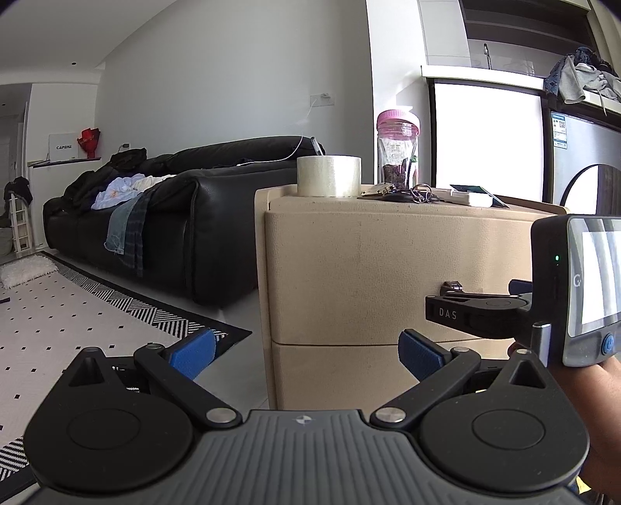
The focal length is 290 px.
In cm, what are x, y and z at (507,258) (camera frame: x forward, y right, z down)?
(29.2, 24.6, -0.2)

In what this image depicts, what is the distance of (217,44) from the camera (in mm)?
1914

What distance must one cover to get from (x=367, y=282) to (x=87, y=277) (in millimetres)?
1721

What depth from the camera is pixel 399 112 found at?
35.5 cm

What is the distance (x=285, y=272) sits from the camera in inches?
12.44

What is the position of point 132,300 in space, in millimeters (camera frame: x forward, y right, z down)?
(1102, -757, 174)

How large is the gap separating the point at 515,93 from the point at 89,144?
465.8cm

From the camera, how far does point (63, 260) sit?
1.710 meters

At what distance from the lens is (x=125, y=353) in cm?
73.4

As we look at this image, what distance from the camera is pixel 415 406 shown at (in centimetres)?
6.3

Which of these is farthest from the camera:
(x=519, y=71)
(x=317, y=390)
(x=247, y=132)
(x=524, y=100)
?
(x=247, y=132)

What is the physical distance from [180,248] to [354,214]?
817 mm

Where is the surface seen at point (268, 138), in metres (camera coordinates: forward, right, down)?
(1.695, -0.236, -0.761)

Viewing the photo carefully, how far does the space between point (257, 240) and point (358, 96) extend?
168.7 cm

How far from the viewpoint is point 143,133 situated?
8.469 feet

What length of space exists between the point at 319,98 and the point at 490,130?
3.948 ft

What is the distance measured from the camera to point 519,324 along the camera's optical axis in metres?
0.138

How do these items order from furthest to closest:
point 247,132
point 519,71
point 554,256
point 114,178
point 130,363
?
1. point 247,132
2. point 114,178
3. point 519,71
4. point 554,256
5. point 130,363

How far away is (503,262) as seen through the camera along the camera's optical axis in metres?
0.294

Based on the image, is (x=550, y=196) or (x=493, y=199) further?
(x=550, y=196)

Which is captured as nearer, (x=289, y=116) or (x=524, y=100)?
(x=524, y=100)

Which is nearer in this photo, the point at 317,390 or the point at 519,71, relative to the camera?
the point at 317,390

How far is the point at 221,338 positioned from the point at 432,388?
2.885 ft
